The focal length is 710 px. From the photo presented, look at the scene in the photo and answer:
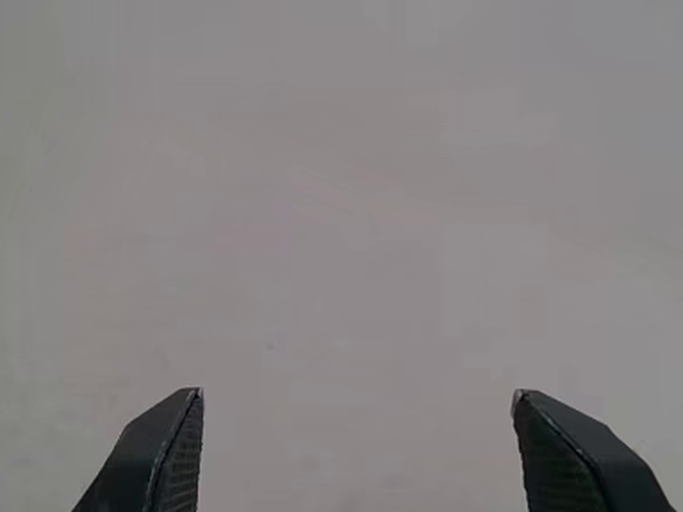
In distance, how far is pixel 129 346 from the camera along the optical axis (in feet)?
0.859

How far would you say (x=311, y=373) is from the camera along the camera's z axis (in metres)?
0.253

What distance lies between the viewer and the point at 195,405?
9.8 cm

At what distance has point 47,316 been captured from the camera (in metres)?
0.271

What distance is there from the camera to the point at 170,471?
7.9 cm

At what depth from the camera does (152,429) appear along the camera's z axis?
0.086m

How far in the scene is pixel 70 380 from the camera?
0.247 meters
